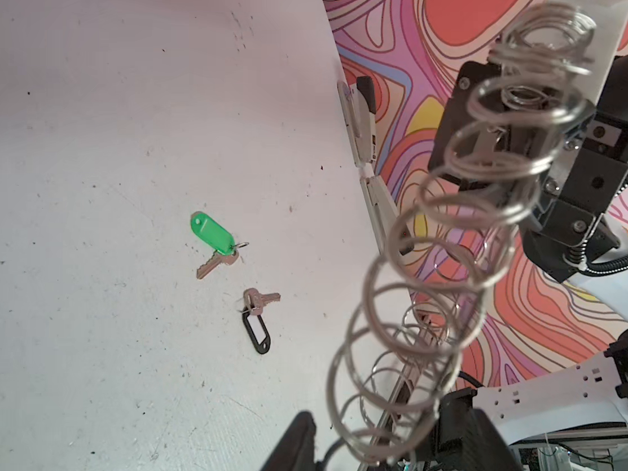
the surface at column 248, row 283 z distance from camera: 41 cm
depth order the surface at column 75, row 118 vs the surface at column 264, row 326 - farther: The surface at column 264, row 326
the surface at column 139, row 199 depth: 33 cm
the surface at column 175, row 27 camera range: 40 cm
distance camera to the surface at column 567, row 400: 41 cm
